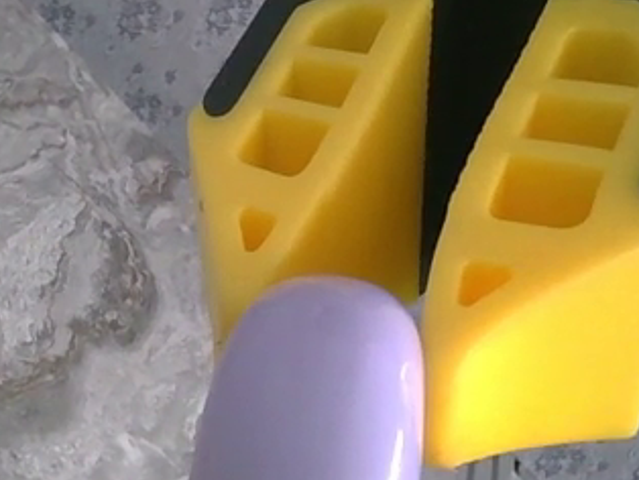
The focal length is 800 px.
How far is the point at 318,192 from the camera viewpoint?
101mm

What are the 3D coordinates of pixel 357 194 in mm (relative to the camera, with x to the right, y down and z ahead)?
(5, -6, 108)

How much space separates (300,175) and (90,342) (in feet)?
1.272

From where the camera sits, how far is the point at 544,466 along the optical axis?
0.782 metres

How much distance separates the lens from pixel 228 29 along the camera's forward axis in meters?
0.691

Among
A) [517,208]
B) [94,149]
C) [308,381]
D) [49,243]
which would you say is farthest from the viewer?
[94,149]

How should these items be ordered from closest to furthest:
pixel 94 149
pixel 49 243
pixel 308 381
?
pixel 308 381
pixel 49 243
pixel 94 149

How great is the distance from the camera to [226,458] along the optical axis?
72 mm

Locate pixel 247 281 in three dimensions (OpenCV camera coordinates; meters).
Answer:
(-0.008, 0.005, 0.091)

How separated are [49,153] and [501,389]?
50.1 centimetres

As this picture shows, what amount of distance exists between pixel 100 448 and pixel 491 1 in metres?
0.349

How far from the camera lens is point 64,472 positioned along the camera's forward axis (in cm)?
39.1

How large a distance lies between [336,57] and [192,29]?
2.011 ft

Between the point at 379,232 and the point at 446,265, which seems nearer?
the point at 446,265

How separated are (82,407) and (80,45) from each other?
419 mm

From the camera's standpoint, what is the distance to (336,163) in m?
0.104

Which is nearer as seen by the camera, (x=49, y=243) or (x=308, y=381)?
(x=308, y=381)

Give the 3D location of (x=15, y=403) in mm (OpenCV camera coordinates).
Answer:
(-156, 84, 393)

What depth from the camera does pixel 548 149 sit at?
0.097 meters

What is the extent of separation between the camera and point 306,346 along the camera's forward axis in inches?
2.88

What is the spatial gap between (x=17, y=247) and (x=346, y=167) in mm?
401

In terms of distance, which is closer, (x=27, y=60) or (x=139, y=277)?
(x=139, y=277)

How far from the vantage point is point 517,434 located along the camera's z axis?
9.4 cm
